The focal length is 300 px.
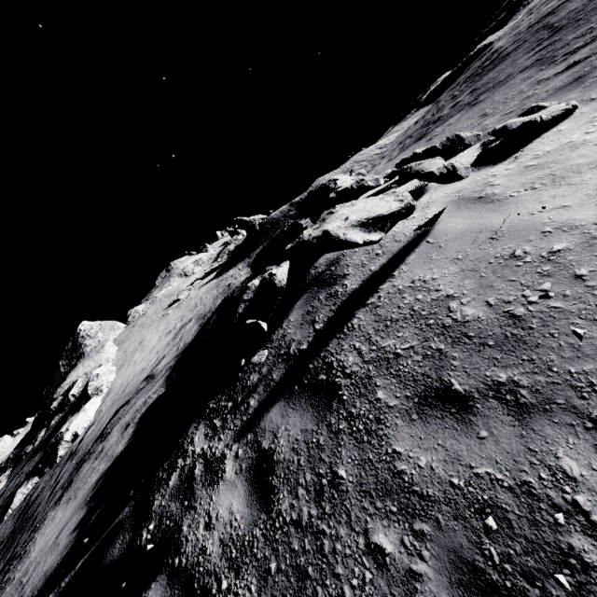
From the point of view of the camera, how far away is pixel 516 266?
2643mm

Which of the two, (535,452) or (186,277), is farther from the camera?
(186,277)

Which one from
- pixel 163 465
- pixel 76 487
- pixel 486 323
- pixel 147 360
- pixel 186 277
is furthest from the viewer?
pixel 186 277

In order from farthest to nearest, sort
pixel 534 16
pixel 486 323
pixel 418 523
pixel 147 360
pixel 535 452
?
pixel 147 360
pixel 534 16
pixel 486 323
pixel 418 523
pixel 535 452

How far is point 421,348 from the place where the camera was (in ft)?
9.10

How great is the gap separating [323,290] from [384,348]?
6.56 feet

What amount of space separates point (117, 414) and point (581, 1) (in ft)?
71.5

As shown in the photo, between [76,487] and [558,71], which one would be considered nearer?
[558,71]

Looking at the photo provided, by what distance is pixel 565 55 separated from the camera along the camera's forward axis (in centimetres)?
677

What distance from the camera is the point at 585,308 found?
2051mm

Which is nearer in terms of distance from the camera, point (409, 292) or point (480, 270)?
point (480, 270)

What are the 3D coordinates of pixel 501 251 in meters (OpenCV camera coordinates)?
(1.96, -0.45, 2.88)

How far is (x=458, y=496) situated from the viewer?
1861 mm

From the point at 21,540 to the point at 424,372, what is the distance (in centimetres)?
1999

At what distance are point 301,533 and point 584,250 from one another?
124 inches

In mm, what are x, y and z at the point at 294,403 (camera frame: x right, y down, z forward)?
(-49, 1234, 3510)

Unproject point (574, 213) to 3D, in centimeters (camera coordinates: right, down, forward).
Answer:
(242, -75, 262)

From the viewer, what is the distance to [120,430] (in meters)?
9.10

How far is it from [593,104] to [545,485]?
5439 millimetres

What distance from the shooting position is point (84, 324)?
167ft

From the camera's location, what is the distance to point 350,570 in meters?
2.01

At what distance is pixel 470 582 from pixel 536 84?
9273 mm

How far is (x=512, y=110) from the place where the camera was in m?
6.57
